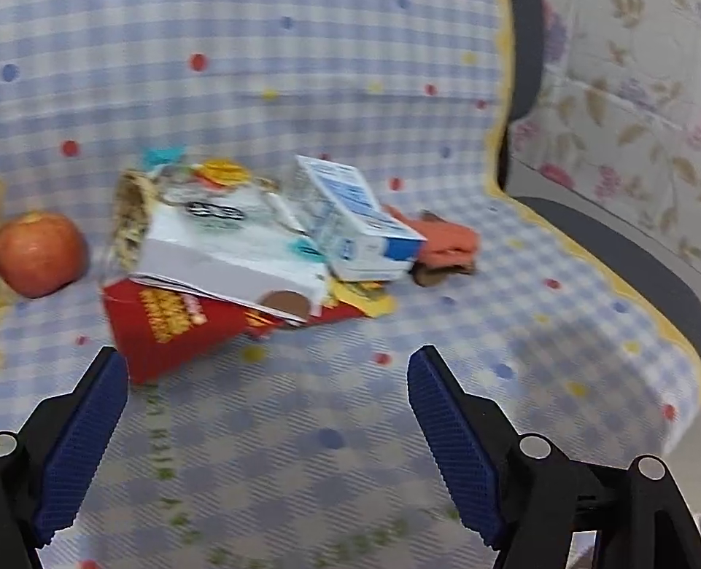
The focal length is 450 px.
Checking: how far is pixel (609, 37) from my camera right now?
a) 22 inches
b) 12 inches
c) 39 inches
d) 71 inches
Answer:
a
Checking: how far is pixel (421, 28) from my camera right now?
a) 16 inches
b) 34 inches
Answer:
a
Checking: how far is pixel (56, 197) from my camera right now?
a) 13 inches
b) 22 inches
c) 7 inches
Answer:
a
